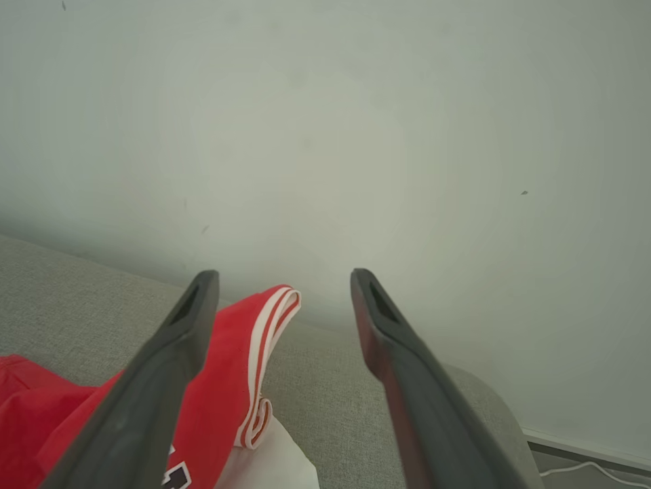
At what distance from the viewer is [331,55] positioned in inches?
12.76

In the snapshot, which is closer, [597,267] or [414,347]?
[414,347]

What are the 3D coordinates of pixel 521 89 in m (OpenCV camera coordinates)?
(0.198, -0.156, 0.348)

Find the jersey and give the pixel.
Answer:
(231, 381)

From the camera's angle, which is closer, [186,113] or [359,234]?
[186,113]

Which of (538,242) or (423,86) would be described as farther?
(538,242)

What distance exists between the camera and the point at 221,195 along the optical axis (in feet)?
1.359

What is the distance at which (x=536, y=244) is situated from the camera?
18.19 inches

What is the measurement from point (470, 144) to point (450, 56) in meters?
0.096

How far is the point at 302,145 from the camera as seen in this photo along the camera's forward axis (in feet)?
1.237

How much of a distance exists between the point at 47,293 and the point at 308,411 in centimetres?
25.5

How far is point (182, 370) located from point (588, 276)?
585mm

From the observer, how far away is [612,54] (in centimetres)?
32.8

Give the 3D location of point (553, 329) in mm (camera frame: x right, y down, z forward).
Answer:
(361, 136, 555)

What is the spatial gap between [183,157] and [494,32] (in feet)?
1.130

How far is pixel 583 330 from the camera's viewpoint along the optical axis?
0.552m

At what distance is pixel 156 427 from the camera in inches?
2.36

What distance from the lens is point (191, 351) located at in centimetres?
7.8
